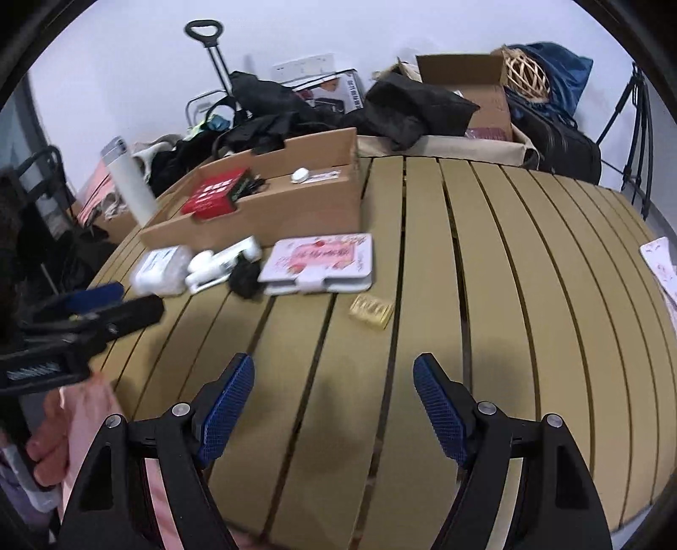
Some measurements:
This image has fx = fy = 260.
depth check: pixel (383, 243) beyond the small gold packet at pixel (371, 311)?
Yes.
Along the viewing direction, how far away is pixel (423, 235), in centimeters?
26.6
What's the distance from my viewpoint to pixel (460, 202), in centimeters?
29.3
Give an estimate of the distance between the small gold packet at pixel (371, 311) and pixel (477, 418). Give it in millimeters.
142
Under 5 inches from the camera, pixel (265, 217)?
No.
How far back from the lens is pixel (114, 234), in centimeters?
70.5
